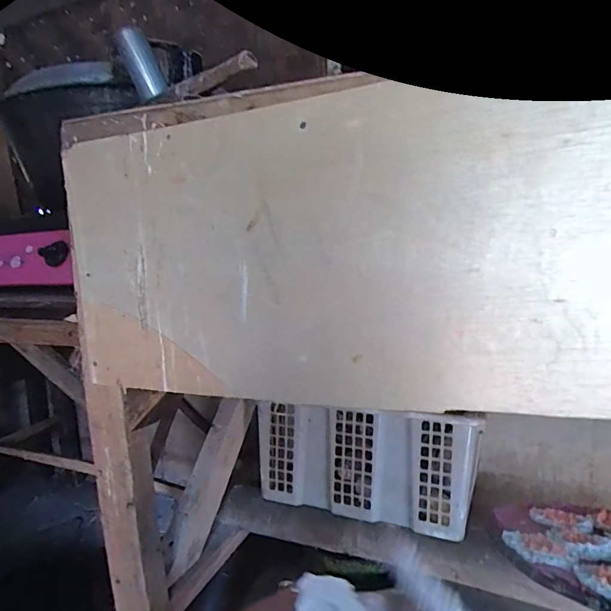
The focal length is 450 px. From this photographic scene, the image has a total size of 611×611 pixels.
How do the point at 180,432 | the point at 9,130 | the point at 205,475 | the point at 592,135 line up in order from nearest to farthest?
the point at 592,135, the point at 205,475, the point at 9,130, the point at 180,432

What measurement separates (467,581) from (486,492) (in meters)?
0.50

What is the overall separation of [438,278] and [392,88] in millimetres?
151

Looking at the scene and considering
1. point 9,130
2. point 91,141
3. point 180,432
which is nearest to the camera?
point 91,141

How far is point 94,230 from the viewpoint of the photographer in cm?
48.1

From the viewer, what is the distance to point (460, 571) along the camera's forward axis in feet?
1.94

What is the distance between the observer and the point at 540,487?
1.00 metres

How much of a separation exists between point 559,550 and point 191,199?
1.931ft

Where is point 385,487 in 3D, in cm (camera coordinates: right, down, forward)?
(11.3, 25.9, 63.3)

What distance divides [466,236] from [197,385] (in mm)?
290

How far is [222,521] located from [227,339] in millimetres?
425

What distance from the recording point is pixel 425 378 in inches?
14.38

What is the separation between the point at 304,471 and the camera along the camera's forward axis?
0.69 metres

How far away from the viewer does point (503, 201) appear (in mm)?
322

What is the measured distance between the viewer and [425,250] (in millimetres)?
348

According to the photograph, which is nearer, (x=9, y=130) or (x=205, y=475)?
(x=205, y=475)

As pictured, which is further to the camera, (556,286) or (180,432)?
(180,432)

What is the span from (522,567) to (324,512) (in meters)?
0.28

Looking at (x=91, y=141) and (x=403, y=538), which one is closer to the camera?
(x=91, y=141)

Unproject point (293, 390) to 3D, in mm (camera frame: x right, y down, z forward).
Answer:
(-10, 76, 398)

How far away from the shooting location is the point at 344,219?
370 mm

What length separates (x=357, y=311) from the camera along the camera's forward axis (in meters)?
0.37

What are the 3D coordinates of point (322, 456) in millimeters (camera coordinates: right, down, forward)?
(26, 229, 675)
